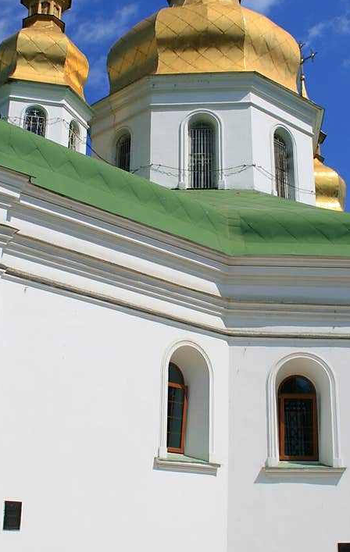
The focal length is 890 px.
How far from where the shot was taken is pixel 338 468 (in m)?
13.9

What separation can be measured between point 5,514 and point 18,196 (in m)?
4.08

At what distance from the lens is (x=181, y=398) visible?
46.4 ft

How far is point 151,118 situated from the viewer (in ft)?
60.4

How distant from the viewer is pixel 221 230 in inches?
594

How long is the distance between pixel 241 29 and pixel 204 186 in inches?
142

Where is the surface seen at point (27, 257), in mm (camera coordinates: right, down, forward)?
(-1978, -254, 11902)

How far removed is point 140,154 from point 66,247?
642cm

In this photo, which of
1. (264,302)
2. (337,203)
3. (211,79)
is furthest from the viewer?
(337,203)

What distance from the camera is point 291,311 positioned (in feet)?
48.2

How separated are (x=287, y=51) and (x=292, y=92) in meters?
1.03

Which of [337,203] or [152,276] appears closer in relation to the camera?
[152,276]

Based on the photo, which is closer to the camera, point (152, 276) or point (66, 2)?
point (152, 276)

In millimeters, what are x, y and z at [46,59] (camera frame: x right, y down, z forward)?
(-2777, -4679, 19098)

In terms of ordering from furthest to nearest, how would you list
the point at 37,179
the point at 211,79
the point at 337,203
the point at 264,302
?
the point at 337,203 > the point at 211,79 > the point at 264,302 > the point at 37,179

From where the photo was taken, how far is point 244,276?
48.7 feet

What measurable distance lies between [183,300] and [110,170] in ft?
7.63

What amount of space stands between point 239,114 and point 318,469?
7.76 m

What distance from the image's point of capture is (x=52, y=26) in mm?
20707

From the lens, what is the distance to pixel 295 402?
14.6 meters

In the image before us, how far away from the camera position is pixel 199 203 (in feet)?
48.9

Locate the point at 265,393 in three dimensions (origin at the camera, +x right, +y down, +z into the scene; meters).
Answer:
(1.44, 1.87, 14.29)

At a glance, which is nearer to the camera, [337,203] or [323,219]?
[323,219]
